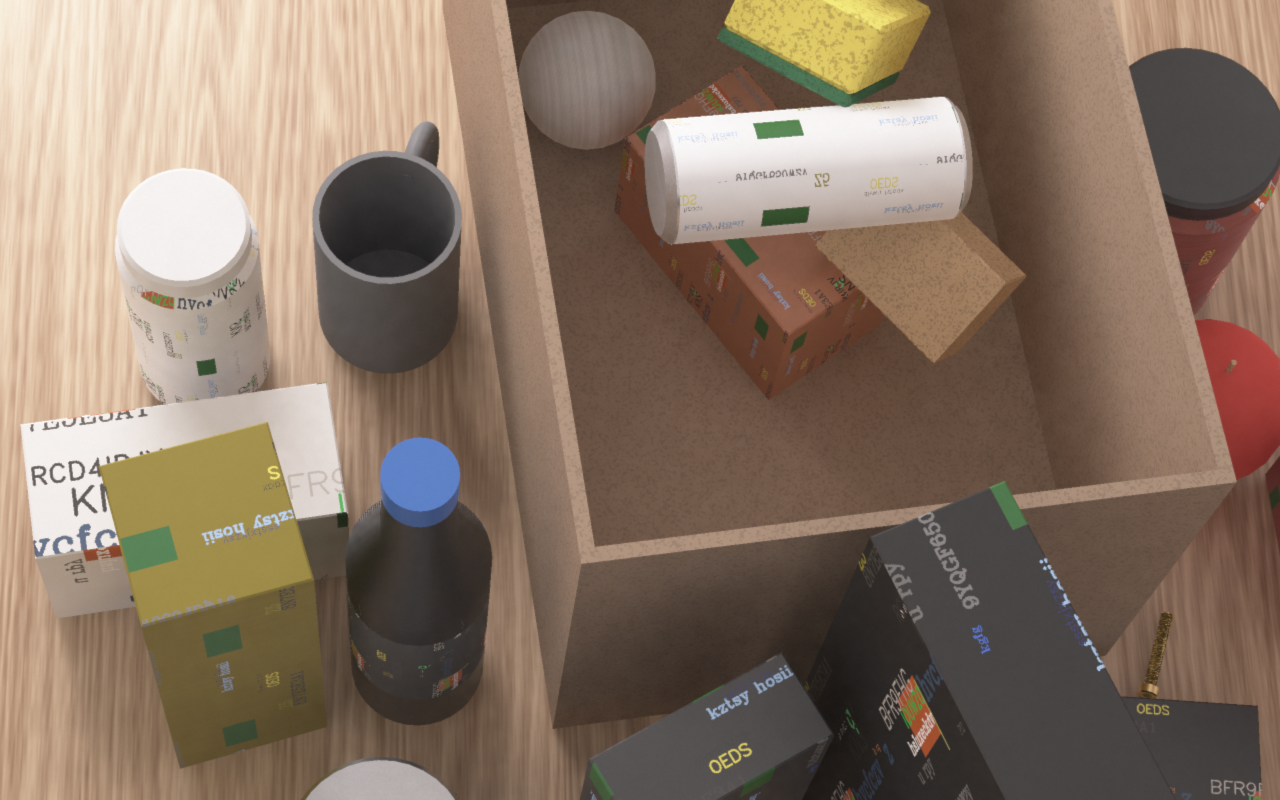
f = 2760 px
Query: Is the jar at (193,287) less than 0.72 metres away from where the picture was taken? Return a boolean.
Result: false
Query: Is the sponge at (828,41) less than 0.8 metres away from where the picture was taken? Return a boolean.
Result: false
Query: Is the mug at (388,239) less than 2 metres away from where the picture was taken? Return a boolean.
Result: true
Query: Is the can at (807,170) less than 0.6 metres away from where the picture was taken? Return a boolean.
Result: false
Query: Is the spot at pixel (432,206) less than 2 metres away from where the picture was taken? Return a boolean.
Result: true
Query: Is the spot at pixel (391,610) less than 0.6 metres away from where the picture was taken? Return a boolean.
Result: false
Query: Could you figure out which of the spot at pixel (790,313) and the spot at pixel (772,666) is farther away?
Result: the spot at pixel (790,313)
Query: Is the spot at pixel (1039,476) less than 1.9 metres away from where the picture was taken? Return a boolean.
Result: true
